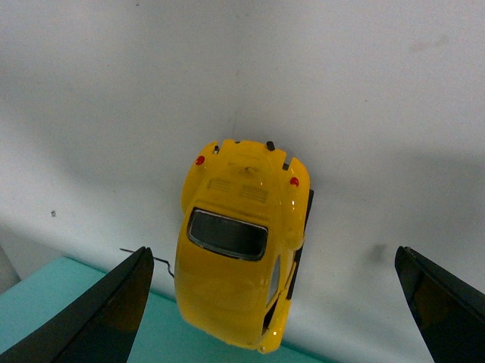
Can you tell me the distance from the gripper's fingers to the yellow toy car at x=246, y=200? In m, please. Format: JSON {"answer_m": 0.023}
